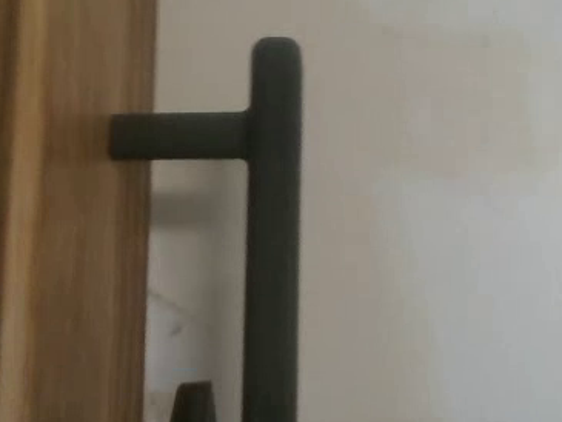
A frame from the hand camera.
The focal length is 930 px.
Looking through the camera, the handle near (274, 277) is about 9.9 in away.
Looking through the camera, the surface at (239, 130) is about 10.4 in away.
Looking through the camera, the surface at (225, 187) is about 12.9 in away.
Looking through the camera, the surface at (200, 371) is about 12.4 in away.
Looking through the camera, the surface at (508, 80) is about 12.8 in away.
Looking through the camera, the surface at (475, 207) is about 12.6 in away.
